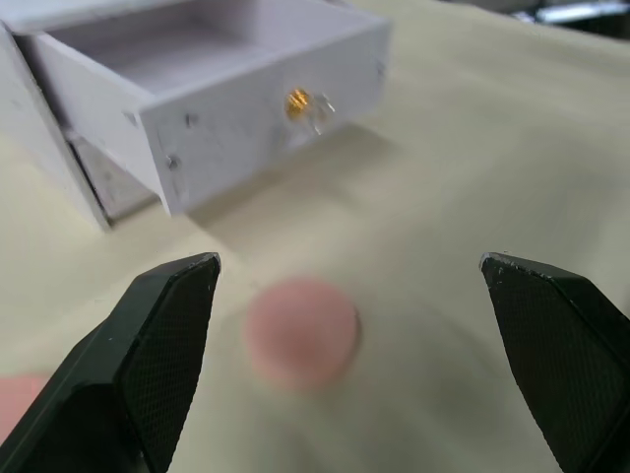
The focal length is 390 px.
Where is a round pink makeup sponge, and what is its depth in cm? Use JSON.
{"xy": [300, 334], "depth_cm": 18.5}
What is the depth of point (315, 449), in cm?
14.7
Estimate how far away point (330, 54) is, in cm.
19.4
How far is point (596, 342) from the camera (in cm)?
6.2
